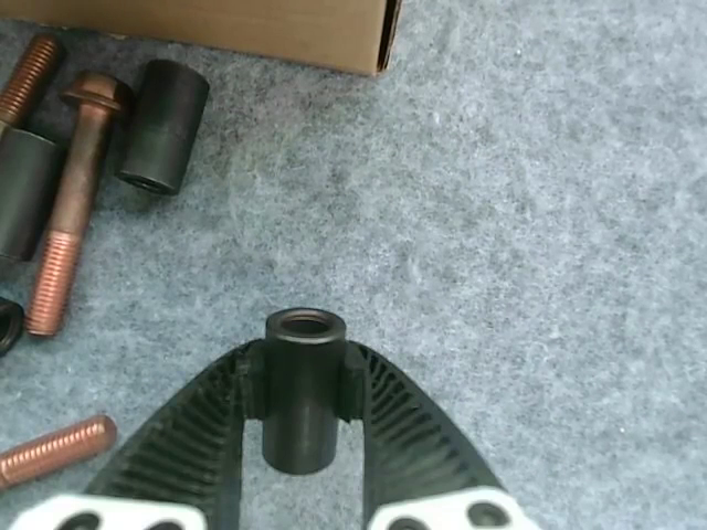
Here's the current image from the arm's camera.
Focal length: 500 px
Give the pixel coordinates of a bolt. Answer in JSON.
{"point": [72, 199]}

